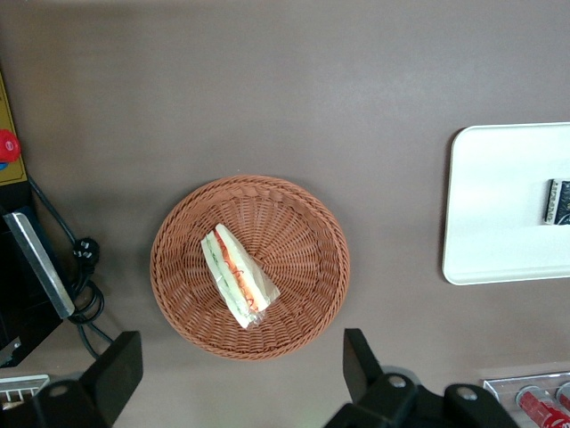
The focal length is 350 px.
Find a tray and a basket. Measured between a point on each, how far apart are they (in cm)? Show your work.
Tray: pixel (498, 205), depth ≈ 57.0 cm
Basket: pixel (303, 241), depth ≈ 54.5 cm
Offset in the image plane ≈ 33.0 cm
Depth offset = 57.0 - 54.5 = 2.5 cm
Straight-line distance = √(offset in the image plane² + depth offset²) = √(33.0² + 2.5²) = 33.1 cm
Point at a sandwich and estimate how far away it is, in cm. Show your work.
Location: (237, 285)
Opposite edges: (218, 289), (253, 261)
Apparent size = √((253 - 218)² + (289 - 261)²) = 45 px
Physical size ≈ 6.1 cm
Distance from the camera = focal length · physical size / apparent size = 350 · 6.1 / 45 = 47.4 cm
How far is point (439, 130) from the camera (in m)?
0.533
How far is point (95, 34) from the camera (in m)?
0.466
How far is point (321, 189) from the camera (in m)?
0.543
